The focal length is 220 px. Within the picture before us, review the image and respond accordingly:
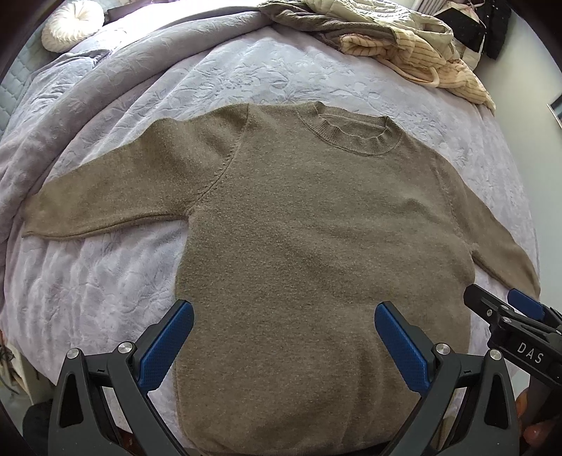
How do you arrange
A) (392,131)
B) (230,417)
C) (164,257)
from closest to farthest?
(230,417) → (164,257) → (392,131)

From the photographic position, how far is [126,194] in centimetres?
23.1

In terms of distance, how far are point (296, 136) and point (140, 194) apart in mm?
228

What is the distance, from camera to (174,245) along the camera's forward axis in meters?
0.228

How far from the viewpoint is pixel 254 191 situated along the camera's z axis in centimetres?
24.9

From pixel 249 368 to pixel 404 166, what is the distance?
350 millimetres

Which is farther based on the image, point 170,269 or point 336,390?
point 170,269

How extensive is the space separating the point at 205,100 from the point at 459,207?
1.524 feet

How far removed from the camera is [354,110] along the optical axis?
30.8cm

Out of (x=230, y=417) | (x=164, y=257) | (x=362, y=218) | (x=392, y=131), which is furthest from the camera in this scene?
(x=392, y=131)

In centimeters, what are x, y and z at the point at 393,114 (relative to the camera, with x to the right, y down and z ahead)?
(20.5, -23.2, 31.4)

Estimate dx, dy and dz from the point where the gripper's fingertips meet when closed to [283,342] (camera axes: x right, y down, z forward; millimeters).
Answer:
(1, 72, 73)

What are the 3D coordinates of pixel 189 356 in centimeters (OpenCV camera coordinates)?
(-10.0, 12.6, 18.9)

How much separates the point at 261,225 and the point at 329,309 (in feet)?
0.392

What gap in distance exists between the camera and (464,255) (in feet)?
0.813

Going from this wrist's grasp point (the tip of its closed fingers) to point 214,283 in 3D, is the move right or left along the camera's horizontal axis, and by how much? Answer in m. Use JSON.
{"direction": "left", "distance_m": 0.072}

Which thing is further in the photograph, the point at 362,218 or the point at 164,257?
the point at 362,218

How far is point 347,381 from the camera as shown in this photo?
0.614 feet

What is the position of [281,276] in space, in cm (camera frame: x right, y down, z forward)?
(-0.1, 4.0, 22.6)

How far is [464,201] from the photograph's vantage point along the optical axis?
27.8 centimetres

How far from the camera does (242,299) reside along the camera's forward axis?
215 millimetres

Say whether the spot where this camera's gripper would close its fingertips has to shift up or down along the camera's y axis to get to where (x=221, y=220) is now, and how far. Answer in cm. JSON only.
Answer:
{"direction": "up", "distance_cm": 5.5}

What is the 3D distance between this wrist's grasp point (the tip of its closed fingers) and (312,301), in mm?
100

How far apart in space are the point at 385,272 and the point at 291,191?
0.149 metres

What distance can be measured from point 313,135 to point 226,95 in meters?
0.164

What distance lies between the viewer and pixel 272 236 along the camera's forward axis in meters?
0.237
